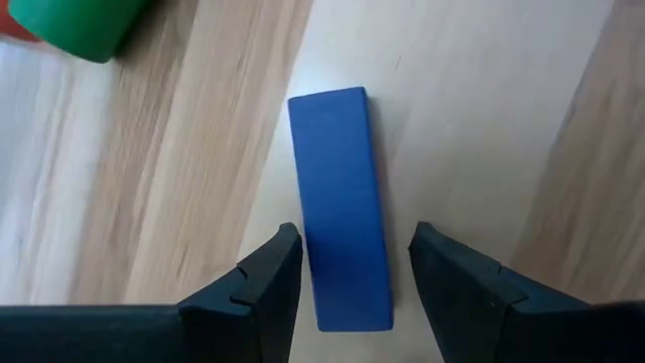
Shifting the green cylinder at column 82, row 25 which way, right or left in the camera view, would widen the horizontal gap between it and the dark blue block at column 330, row 116? -> left
Which way, left or right in the image, would the dark blue block at column 330, row 116 be shoved if the green cylinder at column 82, row 25 were pushed straight into it? -> right
Would the dark blue block at column 330, row 116 have a bigger row number than the green cylinder at column 82, row 25 in an image array where row 0 is the top? -> yes
In a top-to-bottom list of what's in the photo, would the green cylinder at column 82, row 25 be placed after the dark blue block at column 330, row 116? -> no
